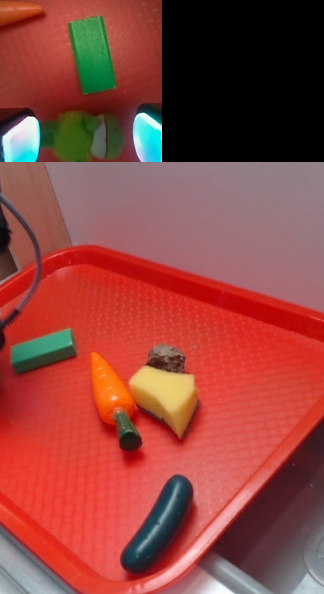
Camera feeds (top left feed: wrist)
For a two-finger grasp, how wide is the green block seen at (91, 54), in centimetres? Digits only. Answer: 2.9
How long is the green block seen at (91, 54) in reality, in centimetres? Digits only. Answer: 6.0
